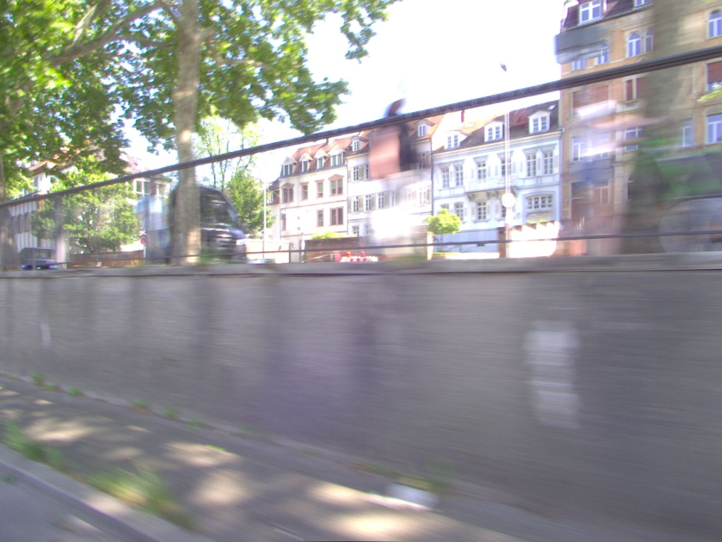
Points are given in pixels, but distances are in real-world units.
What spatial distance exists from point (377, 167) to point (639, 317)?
2261 mm

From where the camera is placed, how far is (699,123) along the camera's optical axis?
238cm

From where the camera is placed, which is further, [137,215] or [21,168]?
[21,168]

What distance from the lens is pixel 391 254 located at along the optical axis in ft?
12.2

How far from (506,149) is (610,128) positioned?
0.56m

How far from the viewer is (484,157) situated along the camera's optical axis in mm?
2851

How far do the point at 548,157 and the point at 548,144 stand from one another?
7 centimetres

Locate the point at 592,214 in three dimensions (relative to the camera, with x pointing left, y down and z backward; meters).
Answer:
(-1.91, -0.44, -3.73)

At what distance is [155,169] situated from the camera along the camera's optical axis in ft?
15.1

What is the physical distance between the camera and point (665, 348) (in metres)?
2.28

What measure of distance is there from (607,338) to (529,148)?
117 cm

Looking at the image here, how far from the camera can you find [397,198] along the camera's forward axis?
388 centimetres

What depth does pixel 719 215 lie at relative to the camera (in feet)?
10.4

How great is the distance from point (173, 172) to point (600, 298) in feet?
13.0

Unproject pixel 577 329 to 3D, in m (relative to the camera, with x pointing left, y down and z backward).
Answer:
(-1.19, 0.31, -2.46)

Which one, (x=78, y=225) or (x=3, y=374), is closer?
(x=78, y=225)

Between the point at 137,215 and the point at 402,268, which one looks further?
the point at 137,215

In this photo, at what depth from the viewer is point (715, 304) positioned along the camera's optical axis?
218 cm

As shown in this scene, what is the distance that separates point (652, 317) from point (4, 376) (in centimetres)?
764

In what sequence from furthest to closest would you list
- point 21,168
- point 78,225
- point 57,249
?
point 21,168 → point 57,249 → point 78,225

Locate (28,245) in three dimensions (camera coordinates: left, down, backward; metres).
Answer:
(4.80, -0.35, -6.25)

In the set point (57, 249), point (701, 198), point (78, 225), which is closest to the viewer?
point (701, 198)

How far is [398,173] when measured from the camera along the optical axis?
3.93 metres
